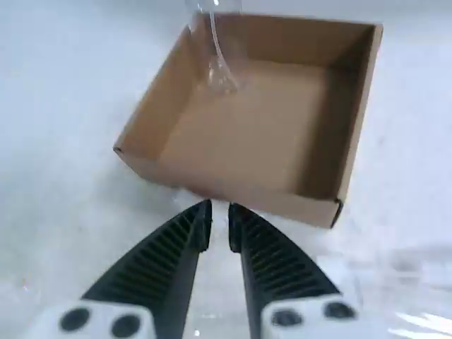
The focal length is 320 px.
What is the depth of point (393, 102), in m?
0.288
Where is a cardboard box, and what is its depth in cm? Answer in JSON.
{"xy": [270, 146], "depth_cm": 27.4}
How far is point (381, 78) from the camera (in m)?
0.304
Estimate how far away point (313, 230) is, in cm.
23.7
